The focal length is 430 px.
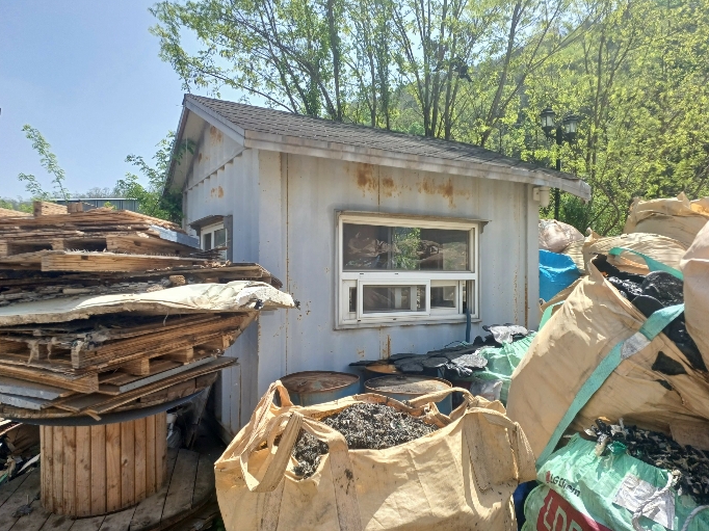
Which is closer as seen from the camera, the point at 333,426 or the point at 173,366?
the point at 333,426

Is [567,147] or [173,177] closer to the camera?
[173,177]

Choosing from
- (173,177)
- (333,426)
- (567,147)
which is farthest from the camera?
(567,147)

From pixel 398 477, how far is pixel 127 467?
7.42ft

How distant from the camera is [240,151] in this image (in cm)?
447

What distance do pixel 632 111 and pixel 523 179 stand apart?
334 inches

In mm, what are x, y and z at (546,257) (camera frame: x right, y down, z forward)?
(3047, -132, 6806)

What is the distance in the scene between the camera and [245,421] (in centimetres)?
421

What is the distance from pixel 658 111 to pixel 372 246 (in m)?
10.9

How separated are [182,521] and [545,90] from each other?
528 inches

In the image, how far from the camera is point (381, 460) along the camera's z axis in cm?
174

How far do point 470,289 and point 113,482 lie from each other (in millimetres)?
3961

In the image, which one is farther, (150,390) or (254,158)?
(254,158)

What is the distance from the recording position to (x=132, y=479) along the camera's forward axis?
3.08m

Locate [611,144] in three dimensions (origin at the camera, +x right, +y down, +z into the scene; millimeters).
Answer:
(6264, -2935, 10415)

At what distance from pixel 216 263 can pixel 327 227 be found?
124cm

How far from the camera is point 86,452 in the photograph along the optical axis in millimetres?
2907

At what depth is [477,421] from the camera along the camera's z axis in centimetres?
204

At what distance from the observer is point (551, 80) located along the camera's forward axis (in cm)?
1269

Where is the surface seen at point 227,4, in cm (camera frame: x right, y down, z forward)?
(-420, -862, 1426)

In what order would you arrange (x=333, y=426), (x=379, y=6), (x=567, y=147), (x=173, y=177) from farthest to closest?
(x=379, y=6) → (x=567, y=147) → (x=173, y=177) → (x=333, y=426)

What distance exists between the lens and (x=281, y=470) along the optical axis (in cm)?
161

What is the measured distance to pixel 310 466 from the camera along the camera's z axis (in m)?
1.83
